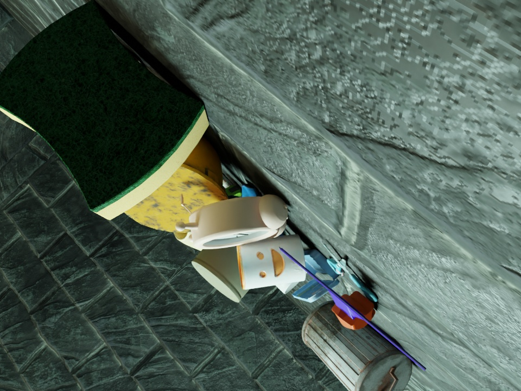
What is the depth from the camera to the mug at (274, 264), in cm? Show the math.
Edge pixels: (238, 263), (305, 263)
True size parallel to the image plane ≈ 11.2 cm
Size in the image = 305 - 238 = 67 px
Focal length ≈ 500 px
Depth = focal length · true size / size in the image = 500 · 11.2 / 67 = 83.6 cm
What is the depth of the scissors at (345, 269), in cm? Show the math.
Edge pixels: (323, 244), (378, 299)
True size parallel to the image plane ≈ 11.4 cm
Size in the image = √((378 - 323)² + (299 - 244)²) = 78 px
Depth = focal length · true size / size in the image = 500 · 11.4 / 78 = 73.1 cm
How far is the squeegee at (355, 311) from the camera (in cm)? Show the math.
Edge pixels: (279, 248), (425, 369)
True size parallel to the image plane ≈ 28.7 cm
Size in the image = √((425 - 279)² + (369 - 248)²) = 190 px
Depth = focal length · true size / size in the image = 500 · 28.7 / 190 = 75.5 cm
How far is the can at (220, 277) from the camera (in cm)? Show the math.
Edge pixels: (200, 251), (247, 291)
True size parallel to the image plane ≈ 12.4 cm
Size in the image = √((247 - 200)² + (291 - 251)²) = 62 px
Depth = focal length · true size / size in the image = 500 · 12.4 / 62 = 100.0 cm
